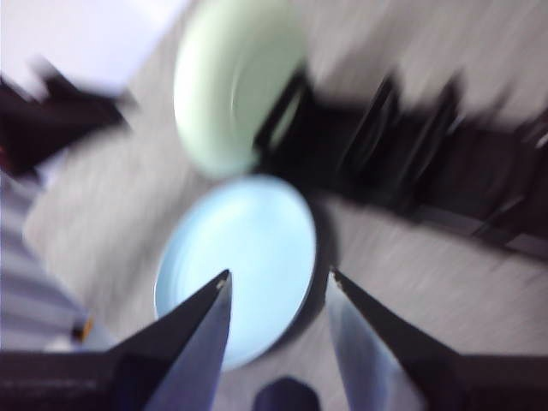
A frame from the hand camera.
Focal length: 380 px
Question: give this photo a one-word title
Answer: dishes

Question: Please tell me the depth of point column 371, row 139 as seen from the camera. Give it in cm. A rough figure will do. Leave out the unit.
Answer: 37

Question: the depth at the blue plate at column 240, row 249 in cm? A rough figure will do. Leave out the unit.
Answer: 43

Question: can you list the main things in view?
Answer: a light blue plate, a pale green plate, a black rack and gripper fingers

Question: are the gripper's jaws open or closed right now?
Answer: the jaws are open, with a gap between them.

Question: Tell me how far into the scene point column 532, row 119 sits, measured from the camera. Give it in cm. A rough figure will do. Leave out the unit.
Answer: 33

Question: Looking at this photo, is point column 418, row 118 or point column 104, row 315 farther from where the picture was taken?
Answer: point column 104, row 315

